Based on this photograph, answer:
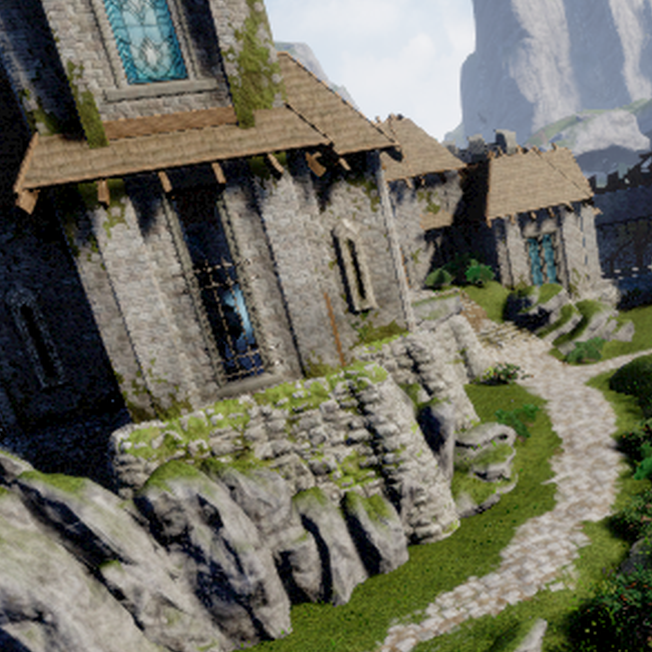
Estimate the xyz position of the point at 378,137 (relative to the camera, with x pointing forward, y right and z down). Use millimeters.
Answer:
(23022, 1760, -5498)

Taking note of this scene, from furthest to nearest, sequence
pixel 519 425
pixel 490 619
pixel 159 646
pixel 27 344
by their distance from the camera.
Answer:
1. pixel 519 425
2. pixel 27 344
3. pixel 159 646
4. pixel 490 619

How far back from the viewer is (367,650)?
1501cm

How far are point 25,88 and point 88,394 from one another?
762cm

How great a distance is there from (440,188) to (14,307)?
28.1 m

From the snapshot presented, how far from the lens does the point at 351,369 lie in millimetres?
19935

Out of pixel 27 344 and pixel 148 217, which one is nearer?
pixel 148 217

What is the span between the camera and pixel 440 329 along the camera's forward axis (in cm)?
3111

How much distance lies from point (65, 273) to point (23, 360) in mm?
2569

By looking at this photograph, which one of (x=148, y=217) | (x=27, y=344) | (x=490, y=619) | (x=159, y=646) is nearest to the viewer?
(x=490, y=619)

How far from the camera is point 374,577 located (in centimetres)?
1813

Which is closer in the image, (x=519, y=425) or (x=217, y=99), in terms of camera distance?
(x=217, y=99)

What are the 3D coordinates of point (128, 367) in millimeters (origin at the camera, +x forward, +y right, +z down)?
(18713, -4648, 1155)

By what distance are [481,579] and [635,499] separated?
16.4 ft

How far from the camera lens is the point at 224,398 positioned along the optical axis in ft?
63.5

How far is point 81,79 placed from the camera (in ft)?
59.3

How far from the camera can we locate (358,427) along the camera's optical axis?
772 inches

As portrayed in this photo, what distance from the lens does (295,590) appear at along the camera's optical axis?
17788 mm

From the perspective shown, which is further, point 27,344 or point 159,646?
point 27,344

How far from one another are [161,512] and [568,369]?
21.7 m

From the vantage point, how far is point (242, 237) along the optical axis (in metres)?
19.4

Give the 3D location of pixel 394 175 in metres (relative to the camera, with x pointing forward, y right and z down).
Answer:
(42.23, 4.09, -8.15)

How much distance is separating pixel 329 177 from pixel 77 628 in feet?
46.8
